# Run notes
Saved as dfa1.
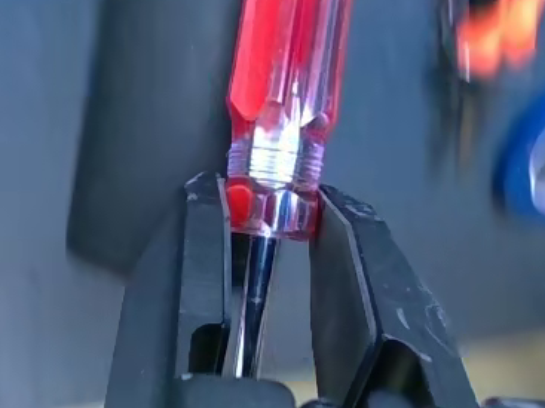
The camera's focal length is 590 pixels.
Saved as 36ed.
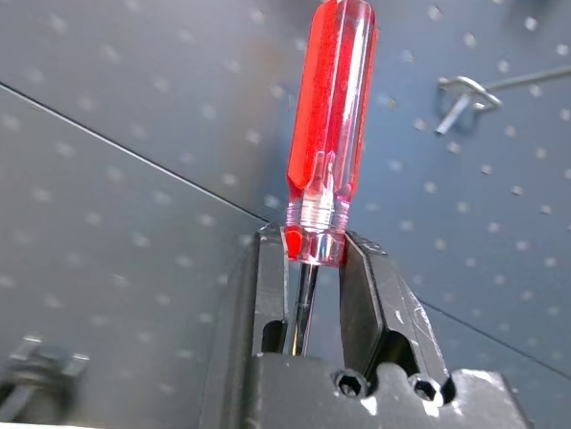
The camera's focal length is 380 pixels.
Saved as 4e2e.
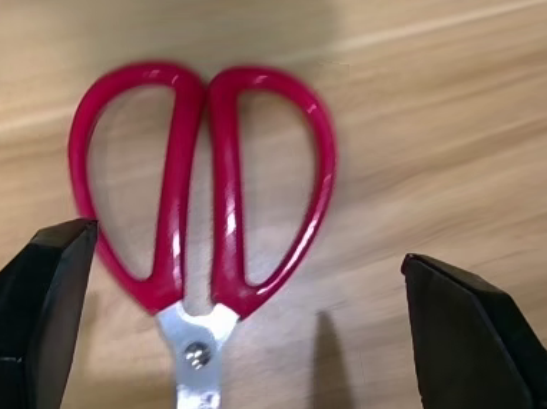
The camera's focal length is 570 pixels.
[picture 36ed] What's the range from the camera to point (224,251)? Depth: 19.8 cm.
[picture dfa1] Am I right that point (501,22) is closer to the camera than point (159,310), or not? No
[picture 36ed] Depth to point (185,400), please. Close to 21.4 cm.
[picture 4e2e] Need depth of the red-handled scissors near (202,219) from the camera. It's roughly 20.4 cm from the lens.
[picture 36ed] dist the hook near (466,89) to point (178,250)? Estimated: 16.9 cm.
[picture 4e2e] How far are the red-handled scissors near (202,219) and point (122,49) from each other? Roughly 7.9 cm in a straight line.
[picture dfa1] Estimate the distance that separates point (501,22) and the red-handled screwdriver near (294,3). 18.4 cm or so.
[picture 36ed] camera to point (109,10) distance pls The camera is 17.2 cm from point (109,10).
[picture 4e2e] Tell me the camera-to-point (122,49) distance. It's roughly 22.6 cm from the lens.
